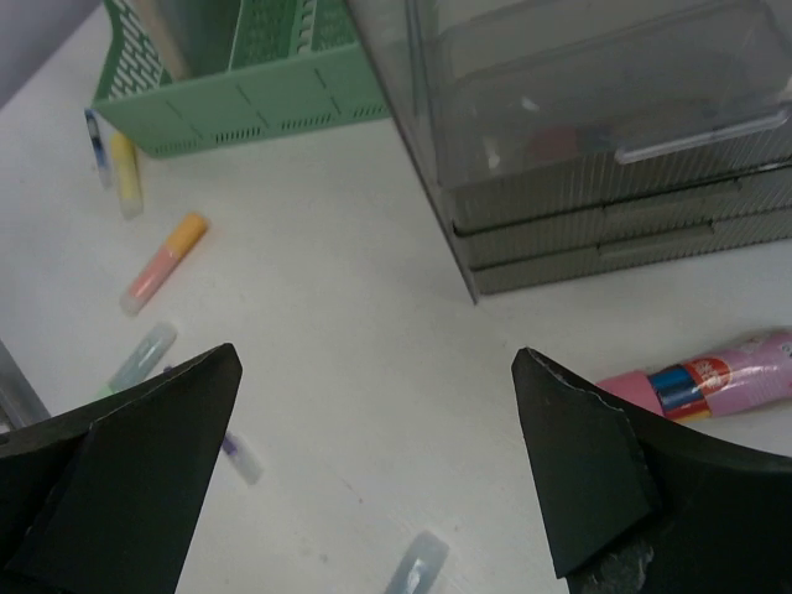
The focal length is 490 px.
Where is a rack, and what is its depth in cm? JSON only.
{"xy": [236, 74], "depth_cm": 43.5}
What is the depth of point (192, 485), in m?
0.118
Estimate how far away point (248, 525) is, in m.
0.371
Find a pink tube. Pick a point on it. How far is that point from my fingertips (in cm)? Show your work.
Where the fingertips would meet: at (375, 358), depth ≈ 14.9 cm
Pink tube: at (712, 373), depth ≈ 28.5 cm
Ahead = object depth - fingertip depth = 28.5 - 14.9 = 13.6 cm
Right of the fingertips ≈ 19.4 cm
Down from the fingertips ≈ 2.4 cm
Distance = sqrt(ahead^2 + right^2 + down^2) = sqrt(13.6^2 + 19.4^2 + 2.4^2) = 23.8 cm
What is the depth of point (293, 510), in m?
0.366
